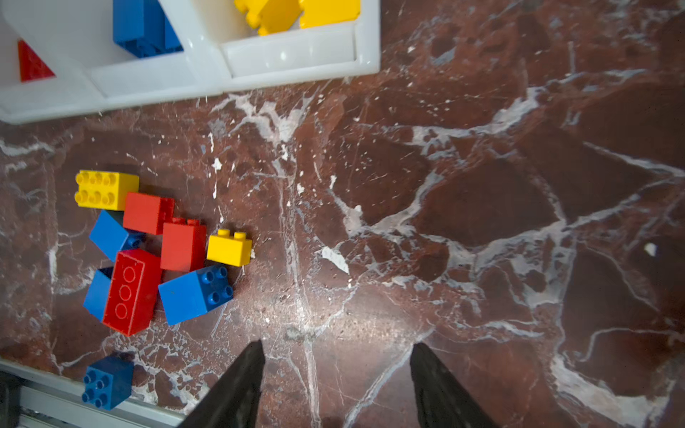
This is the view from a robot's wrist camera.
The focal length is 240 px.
In standard image pixel coordinates, would the check x(the yellow brick @ (272,15)) > x(the yellow lego @ (103,188)) pass? -> Yes
If a scanner swept across the photo starting from its left edge, which would it reach first, the yellow lego @ (103,188) or the yellow brick @ (272,15)? -> The yellow lego
To drop the blue lego @ (198,291) out of the shot soonest, which way should the camera pan, right or left? -> Right
From the point of view of a person staring straight into this camera, is the blue lego @ (198,291) toward their left or right? -> Right
